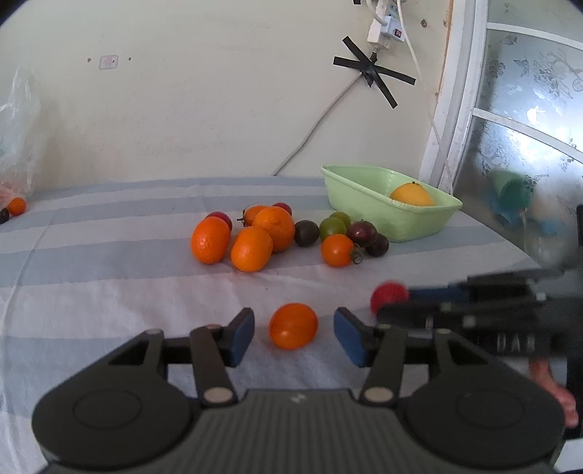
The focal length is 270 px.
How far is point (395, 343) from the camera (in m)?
0.09
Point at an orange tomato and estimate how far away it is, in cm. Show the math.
Pixel: (293, 325)
Opposite edges: (268, 326), (318, 326)
Size in pixels = 318 − 268 = 50 px
Actual size ≈ 2.9 cm
Distance = focal length × actual size ÷ size in pixels = 270 × 2.9 ÷ 50 = 15.7 cm
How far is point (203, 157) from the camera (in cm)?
44.4
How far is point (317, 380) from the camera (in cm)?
14.4
